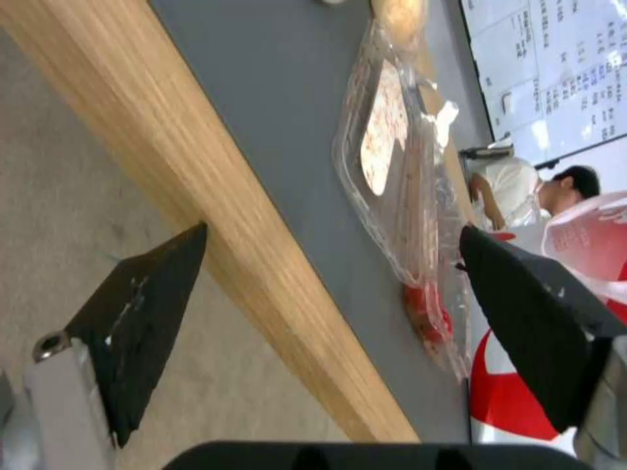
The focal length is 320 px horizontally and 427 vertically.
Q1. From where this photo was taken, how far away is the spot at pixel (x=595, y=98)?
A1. 252.2 centimetres

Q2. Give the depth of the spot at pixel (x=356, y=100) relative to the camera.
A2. 24.4 centimetres

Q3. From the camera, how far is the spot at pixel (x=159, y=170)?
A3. 11.3 centimetres

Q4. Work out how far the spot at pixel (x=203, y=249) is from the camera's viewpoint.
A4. 11.9 centimetres

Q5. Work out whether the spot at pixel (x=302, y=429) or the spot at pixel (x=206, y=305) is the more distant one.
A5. the spot at pixel (x=302, y=429)

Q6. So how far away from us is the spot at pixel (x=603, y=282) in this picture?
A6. 32.2 centimetres

